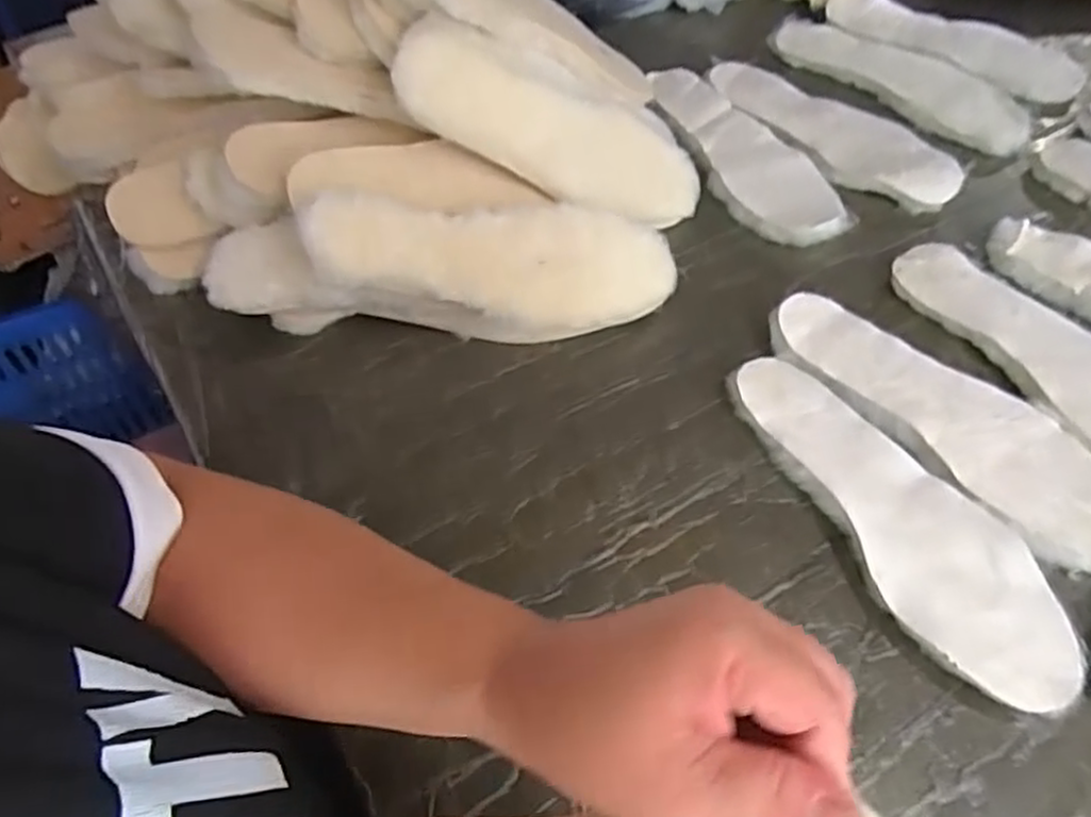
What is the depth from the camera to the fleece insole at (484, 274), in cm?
56.7
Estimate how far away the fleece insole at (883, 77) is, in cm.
80.1
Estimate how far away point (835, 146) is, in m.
0.737
